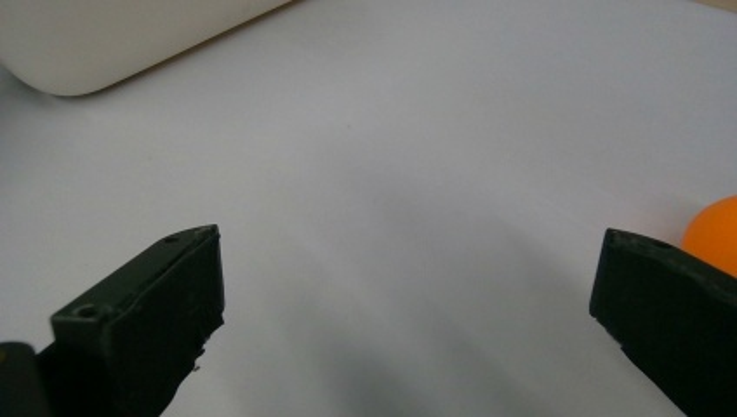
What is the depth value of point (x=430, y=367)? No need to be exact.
128mm.
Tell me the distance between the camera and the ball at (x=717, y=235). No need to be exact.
124mm.
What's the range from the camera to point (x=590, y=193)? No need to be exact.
165mm.
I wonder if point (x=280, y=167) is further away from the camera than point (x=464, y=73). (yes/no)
No.
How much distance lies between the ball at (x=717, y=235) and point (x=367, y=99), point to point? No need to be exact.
161mm.
